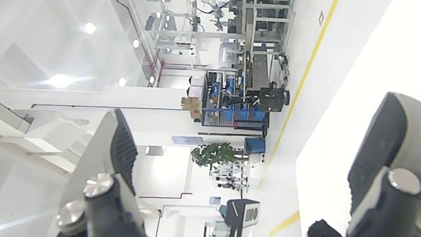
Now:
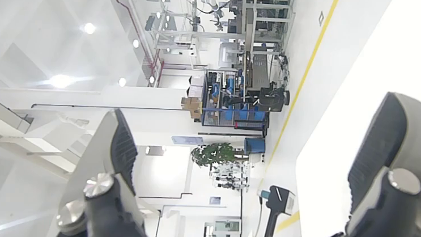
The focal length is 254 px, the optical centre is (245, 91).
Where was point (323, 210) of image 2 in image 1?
[323, 210]
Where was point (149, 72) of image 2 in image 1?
[149, 72]
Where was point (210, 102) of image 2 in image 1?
[210, 102]
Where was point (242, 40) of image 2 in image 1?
[242, 40]
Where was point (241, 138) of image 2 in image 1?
[241, 138]
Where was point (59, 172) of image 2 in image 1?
[59, 172]
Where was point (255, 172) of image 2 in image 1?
[255, 171]
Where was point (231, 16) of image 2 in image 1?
[231, 16]
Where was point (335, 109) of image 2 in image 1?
[335, 109]
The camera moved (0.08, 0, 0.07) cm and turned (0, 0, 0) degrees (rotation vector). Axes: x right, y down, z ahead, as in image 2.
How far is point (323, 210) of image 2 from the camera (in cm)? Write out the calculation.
In image 1: (323, 210)
Lens distortion: small
Without the rotation = (323, 210) rotated by (0, 0, 0) degrees = (323, 210)
Shift in x = 323 − 323 = 0 px, too small to triangulate
Depth by eye ≈ 61.2 cm
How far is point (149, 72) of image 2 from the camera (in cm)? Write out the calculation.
In image 1: (149, 72)
Lens distortion: small
Without the rotation = (149, 72) rotated by (0, 0, 0) degrees = (149, 72)
Shift in x = 149 − 149 = 0 px, too small to triangulate
Depth by eye ≈ 726.1 cm
